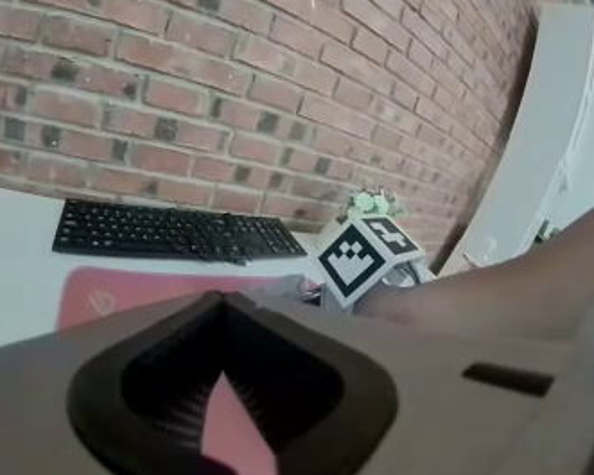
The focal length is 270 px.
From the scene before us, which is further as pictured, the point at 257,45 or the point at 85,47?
the point at 257,45

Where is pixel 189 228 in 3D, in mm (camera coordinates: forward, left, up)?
(443, 182, 10)

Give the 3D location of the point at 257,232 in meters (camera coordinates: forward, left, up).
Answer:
(0.541, 0.077, 0.009)

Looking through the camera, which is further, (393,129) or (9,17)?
(393,129)

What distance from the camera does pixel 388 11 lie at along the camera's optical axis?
1.600 ft

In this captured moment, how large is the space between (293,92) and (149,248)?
39.3cm

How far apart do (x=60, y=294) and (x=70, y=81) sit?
1.048 ft

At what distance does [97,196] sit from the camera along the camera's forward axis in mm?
398

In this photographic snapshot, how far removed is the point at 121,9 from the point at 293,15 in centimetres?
30.7

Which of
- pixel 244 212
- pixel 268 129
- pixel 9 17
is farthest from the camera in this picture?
pixel 244 212

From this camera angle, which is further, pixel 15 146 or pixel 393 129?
pixel 393 129

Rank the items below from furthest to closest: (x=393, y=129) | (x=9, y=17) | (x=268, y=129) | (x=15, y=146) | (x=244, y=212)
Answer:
(x=393, y=129) → (x=244, y=212) → (x=268, y=129) → (x=15, y=146) → (x=9, y=17)

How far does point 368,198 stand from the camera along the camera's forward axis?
0.542m

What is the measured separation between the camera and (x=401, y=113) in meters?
0.684

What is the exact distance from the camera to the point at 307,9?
397 mm

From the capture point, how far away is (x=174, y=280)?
0.361 meters

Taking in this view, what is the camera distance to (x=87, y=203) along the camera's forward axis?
35.2cm

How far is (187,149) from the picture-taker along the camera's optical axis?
44.1 centimetres

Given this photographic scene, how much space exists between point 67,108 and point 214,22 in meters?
0.287

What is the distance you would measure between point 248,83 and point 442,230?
1.136 meters

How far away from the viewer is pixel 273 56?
1.378 ft

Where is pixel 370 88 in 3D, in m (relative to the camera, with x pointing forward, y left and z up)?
(0.583, -0.190, 0.336)

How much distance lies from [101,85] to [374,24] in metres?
0.578
